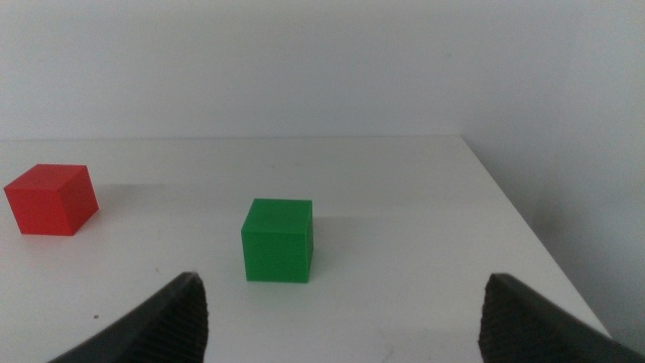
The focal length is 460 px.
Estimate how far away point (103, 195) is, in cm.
49.8
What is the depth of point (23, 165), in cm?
55.6
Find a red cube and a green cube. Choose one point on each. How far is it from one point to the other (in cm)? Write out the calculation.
Red cube: at (50, 195), depth: about 41.4 cm
Green cube: at (278, 226), depth: about 35.8 cm
Offset across the image: about 21.2 cm
Depth offset = 41.4 - 35.8 = 5.6 cm
Distance = sqrt(offset across the image^2 + depth offset^2) = sqrt(21.2^2 + 5.6^2) = 21.9 cm
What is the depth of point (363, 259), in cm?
41.2
